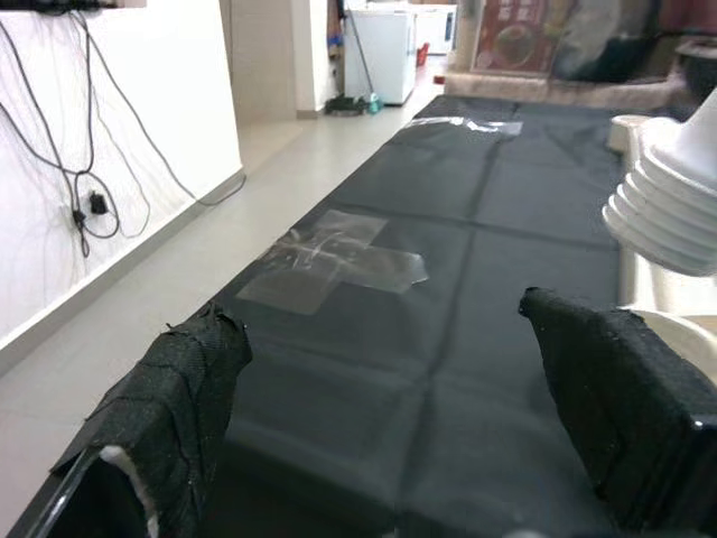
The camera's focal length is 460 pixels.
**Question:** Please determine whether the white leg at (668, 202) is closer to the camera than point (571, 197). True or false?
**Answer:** true

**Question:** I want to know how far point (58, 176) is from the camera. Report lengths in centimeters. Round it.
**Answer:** 129 cm

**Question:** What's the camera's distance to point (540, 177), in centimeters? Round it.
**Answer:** 50 cm

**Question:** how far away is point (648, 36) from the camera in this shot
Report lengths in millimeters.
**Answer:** 1009 mm

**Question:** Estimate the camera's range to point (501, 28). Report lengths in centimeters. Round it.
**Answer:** 105 cm

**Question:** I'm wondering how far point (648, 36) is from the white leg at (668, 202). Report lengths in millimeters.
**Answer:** 1108 mm

